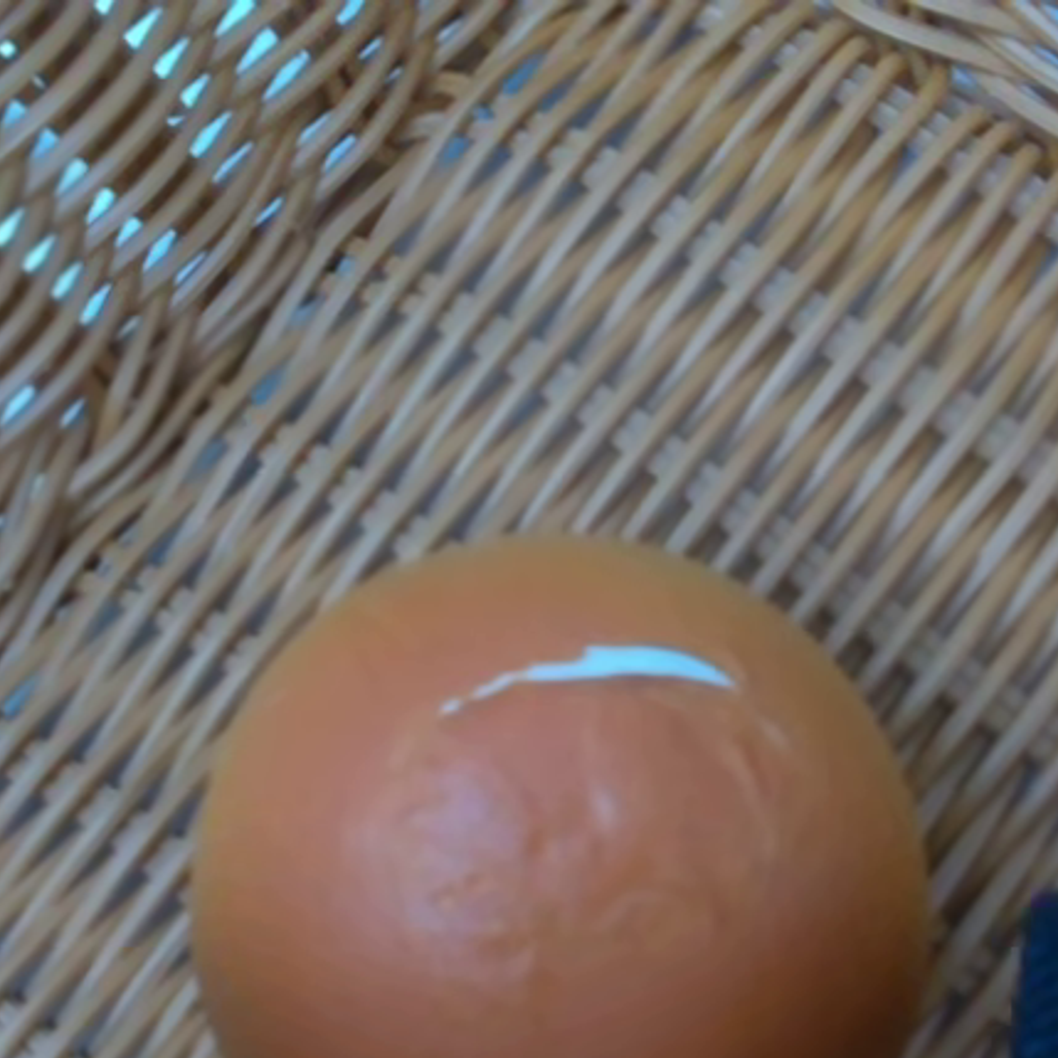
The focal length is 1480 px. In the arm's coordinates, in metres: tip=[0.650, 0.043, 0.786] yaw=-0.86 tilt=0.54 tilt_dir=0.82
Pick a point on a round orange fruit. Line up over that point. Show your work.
Round orange fruit: at (561, 864)
Spot straight below the gripper: (454, 983)
Gap right in the picture ≈ 0.008 m
Gap up in the picture ≈ 0.009 m
Picture right, in the arm's axes = (cos(yaw), sin(yaw)) = (cos(-0.86), sin(-0.86)) = (0.652, -0.758)
Picture up, in the arm's axes = (-sin(yaw), cos(yaw)) = (0.758, 0.652)
Move = gap right × picture right + gap up × picture up = 0.008 × (0.652, -0.758) + 0.009 × (0.758, 0.652) = (0.012, 0.000) m
Goal = tip + move = (0.650, 0.043) + (0.012, 0.000) = (0.662, 0.043) m
Length of the move = √(0.012² + 0.000²) = 0.012 m
Already lined up (within 0.02 m)? 0.012 < 0.02, so yes
